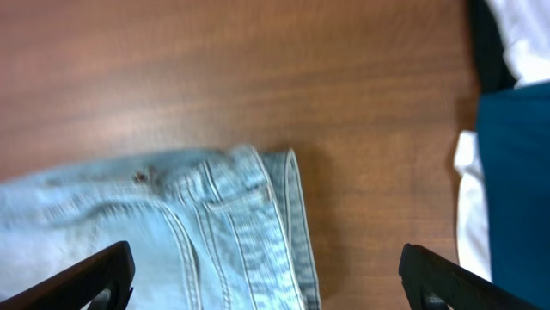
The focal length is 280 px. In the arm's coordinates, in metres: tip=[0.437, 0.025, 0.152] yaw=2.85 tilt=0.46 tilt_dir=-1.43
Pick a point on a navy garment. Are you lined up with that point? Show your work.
Navy garment: pixel (514, 108)
Spot straight below the gripper: (310, 190)
Error right in the image ≈ 0.149 m
Error up in the image ≈ 0.067 m
Image right, in the arm's axes = (cos(yaw), sin(yaw)) = (cos(2.85), sin(2.85)) = (-0.958, 0.287)
Image up, in the arm's axes = (-sin(yaw), cos(yaw)) = (-0.287, -0.958)
Move = error right × image right + error up × image up = 0.149 × (-0.958, 0.287) + 0.067 × (-0.287, -0.958) = (-0.162, -0.021) m
Goal = tip + move = (0.437, 0.025) + (-0.162, -0.021) = (0.275, 0.004) m
Distance to move = √((-0.162)² + (-0.021)²) = 0.163 m
Lined up (within 0.02 m)? 0.163 ≥ 0.02, so no
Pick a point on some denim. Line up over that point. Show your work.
Denim: pixel (203, 207)
Spot straight below the gripper: (310, 190)
Error right in the image ≈ -0.097 m
Error up in the image ≈ -0.017 m
Image right, in the arm's axes = (cos(yaw), sin(yaw)) = (cos(2.85), sin(2.85)) = (-0.958, 0.287)
Image up, in the arm's axes = (-sin(yaw), cos(yaw)) = (-0.287, -0.958)
Move = error right × image right + error up × image up = -0.097 × (-0.958, 0.287) + (-0.017) × (-0.287, -0.958) = (0.098, -0.012) m
Goal = tip + move = (0.437, 0.025) + (0.098, -0.012) = (0.535, 0.013) m
Distance to move = √(0.098² + (-0.012)²) = 0.099 m
Lined up already (within 0.02 m)? 0.099 ≥ 0.02, so no
